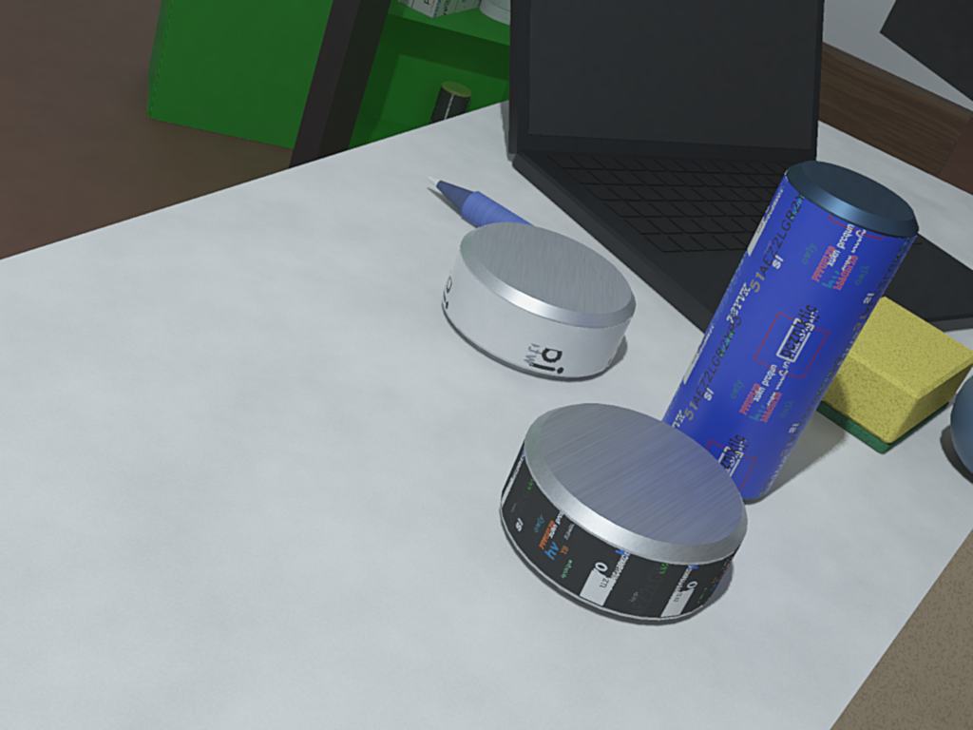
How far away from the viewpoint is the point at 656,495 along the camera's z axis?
16.12 inches

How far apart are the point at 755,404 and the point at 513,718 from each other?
0.170 m

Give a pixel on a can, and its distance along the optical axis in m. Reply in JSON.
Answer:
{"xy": [791, 317], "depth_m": 0.441}

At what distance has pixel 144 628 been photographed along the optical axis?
0.333 metres

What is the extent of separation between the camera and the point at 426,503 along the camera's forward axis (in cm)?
42.2

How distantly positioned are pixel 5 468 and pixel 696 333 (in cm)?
35.8

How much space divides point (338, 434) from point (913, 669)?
211 mm

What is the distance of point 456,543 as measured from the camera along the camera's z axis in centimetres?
40.9

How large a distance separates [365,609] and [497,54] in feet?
7.289

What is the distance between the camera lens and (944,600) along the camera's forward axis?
35.1 cm

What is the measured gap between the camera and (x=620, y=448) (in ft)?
1.402

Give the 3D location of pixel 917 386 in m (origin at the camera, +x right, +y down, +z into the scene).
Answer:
(0.202, 0.010, 0.556)

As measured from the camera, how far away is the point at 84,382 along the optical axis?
1.361ft

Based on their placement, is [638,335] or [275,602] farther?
[638,335]

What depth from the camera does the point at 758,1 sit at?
836 millimetres

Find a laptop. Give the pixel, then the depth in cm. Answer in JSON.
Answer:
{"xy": [684, 137], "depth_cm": 80.4}

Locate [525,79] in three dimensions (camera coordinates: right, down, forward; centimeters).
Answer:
(2.4, -17.1, 71.0)

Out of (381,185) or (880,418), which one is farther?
(381,185)

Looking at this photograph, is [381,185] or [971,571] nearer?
[971,571]
